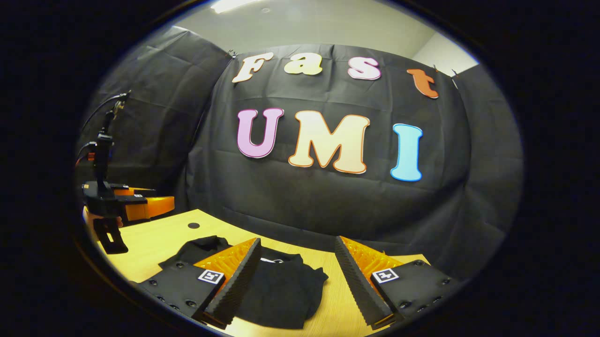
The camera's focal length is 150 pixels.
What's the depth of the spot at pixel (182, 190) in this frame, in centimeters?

89.7 cm

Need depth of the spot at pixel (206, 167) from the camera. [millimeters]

890 mm

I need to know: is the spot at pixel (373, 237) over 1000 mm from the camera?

no

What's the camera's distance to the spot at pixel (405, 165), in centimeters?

57.3 cm

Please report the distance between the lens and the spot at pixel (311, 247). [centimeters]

72.6 cm

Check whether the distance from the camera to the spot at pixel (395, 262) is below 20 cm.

yes

